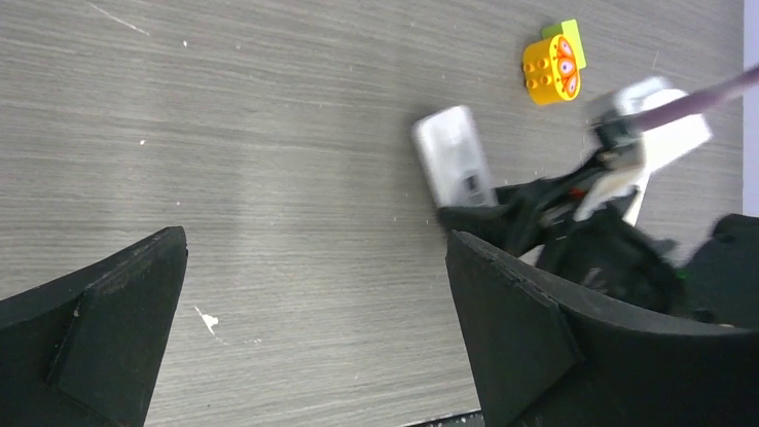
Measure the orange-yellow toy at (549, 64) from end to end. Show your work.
Real size ≈ 6.3 cm
Opposite edges: (544, 39), (557, 102)
Size in the image = √((557 - 544)² + (102 - 39)²) = 64 px
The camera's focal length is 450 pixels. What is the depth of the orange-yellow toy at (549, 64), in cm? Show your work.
Distance = focal length · real size / size in the image = 450 · 6.3 / 64 = 44.3 cm
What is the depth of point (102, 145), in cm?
27.5
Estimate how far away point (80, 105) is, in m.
0.271
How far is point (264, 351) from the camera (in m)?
0.320
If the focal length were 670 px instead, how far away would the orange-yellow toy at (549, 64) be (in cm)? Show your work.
Distance = focal length · real size / size in the image = 670 · 6.3 / 64 = 66.0 cm
